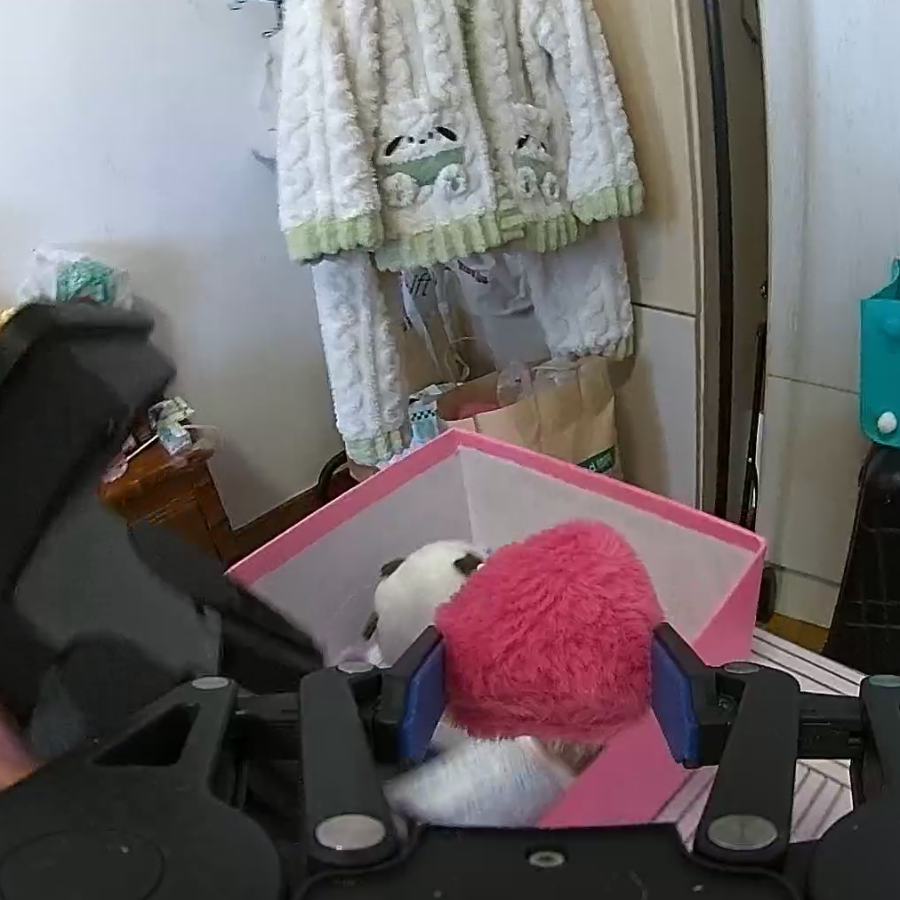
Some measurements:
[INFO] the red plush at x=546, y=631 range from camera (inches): 5.4
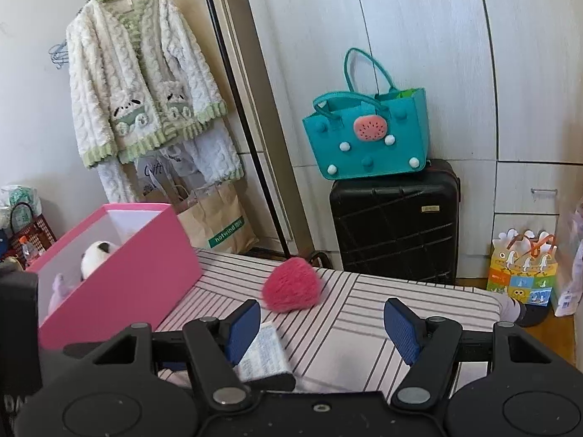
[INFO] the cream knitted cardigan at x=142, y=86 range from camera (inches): 32.8
